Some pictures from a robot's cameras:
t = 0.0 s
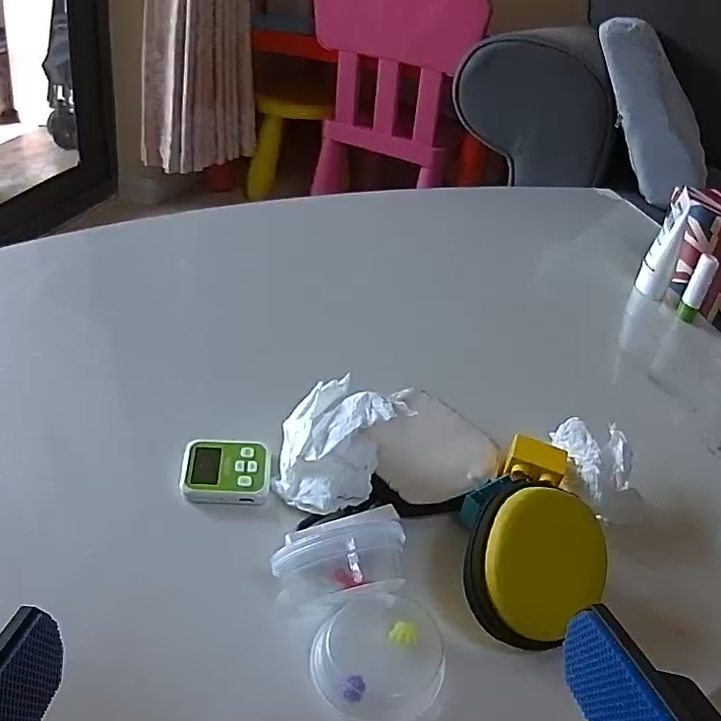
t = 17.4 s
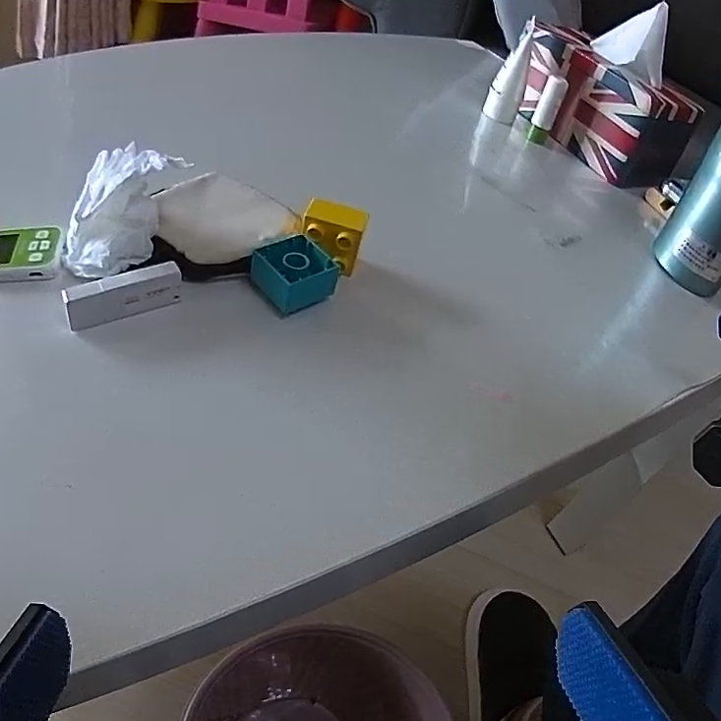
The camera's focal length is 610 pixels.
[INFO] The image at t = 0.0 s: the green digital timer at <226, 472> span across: 4.8 centimeters.
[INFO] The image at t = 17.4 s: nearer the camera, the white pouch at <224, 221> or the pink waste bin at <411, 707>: The white pouch.
